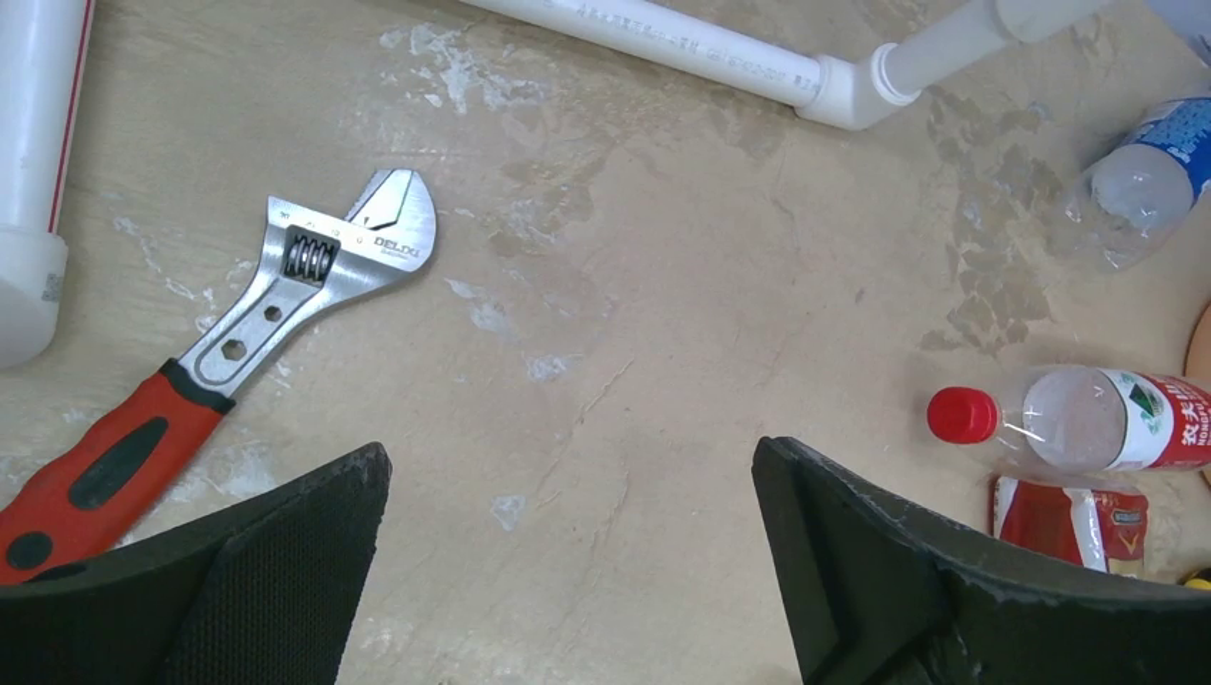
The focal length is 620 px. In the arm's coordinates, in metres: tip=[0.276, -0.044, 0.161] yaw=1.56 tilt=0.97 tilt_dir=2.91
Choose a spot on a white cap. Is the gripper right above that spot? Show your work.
White cap: pixel (32, 250)
Spot straight below the gripper: (492, 426)
Error right in the picture ≈ -0.170 m
Error up in the picture ≈ 0.063 m
Picture right, in the arm's axes = (cos(yaw), sin(yaw)) = (cos(1.56), sin(1.56)) = (0.011, 1.000)
Picture up, in the arm's axes = (-sin(yaw), cos(yaw)) = (-1.000, 0.011)
Move = error right × picture right + error up × picture up = -0.170 × (0.011, 1.000) + 0.063 × (-1.000, 0.011) = (-0.065, -0.169) m
Goal = tip + move = (0.276, -0.044) + (-0.065, -0.169) = (0.211, -0.213) m
Distance to move = √((-0.065)² + (-0.169)²) = 0.181 m
Lined up (within 0.02 m)? 0.181 ≥ 0.02, so no
